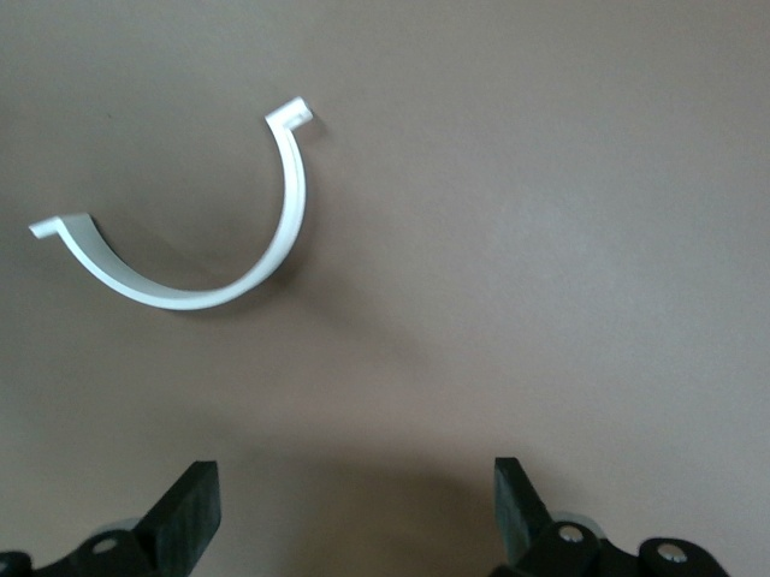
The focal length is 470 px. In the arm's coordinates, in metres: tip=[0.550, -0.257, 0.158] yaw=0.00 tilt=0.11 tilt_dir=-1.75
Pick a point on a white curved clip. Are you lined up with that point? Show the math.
White curved clip: pixel (76, 228)
Where the gripper would land: (378, 336)
Offset right in the image ≈ -0.193 m
Offset up in the image ≈ 0.079 m
Image right, in the arm's axes = (cos(yaw), sin(yaw)) = (cos(0.00), sin(0.00)) = (1.000, 0.000)
Image up, in the arm's axes = (-sin(yaw), cos(yaw)) = (0.000, 1.000)
Move = offset right * image right + offset up * image up = -0.193 * (1.000, 0.000) + 0.079 * (0.000, 1.000) = (-0.193, 0.079) m
Goal = tip + move = (0.550, -0.257) + (-0.193, 0.079) = (0.357, -0.178) m
Distance to move = sqrt((-0.193)^2 + 0.079^2) = 0.209 m
Lined up (within 0.02 m)? 0.209 >= 0.02, so no
